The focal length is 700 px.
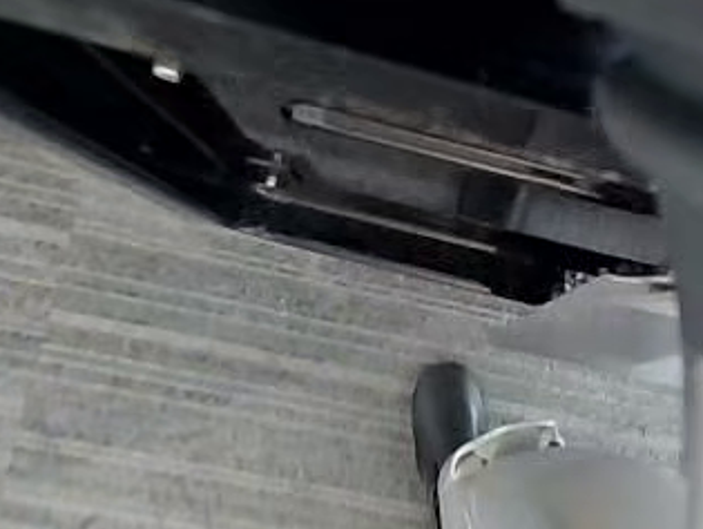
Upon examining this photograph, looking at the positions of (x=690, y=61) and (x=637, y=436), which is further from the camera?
(x=637, y=436)

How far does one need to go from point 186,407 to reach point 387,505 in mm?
203

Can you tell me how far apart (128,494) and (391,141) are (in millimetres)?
608

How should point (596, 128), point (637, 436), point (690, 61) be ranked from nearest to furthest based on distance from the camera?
point (690, 61), point (596, 128), point (637, 436)

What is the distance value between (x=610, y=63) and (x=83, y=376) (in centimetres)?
68.3

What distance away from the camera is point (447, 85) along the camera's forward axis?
0.077 meters

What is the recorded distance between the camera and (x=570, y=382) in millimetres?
645

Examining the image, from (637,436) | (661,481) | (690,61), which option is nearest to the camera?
(690,61)

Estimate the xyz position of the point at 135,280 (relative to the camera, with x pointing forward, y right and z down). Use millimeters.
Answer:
(684, -191, 14)

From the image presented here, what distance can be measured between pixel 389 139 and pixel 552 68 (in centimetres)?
7.9

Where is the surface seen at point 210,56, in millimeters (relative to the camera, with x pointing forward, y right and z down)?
(84, -16, -24)

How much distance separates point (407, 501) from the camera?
0.654 m

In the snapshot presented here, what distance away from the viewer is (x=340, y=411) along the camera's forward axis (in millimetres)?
663

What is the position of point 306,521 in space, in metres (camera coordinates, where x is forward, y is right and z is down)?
(0.661, -0.039, 0.236)

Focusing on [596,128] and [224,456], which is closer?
[596,128]

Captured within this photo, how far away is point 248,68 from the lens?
3.29 inches

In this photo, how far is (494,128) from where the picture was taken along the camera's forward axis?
0.080 meters

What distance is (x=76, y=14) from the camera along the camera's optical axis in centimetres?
8.7

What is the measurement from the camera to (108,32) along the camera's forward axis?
0.088 metres

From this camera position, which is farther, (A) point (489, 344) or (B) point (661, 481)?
(A) point (489, 344)

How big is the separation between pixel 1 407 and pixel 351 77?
69.4 cm

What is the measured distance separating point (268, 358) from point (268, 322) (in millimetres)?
33

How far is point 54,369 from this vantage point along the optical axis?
686mm
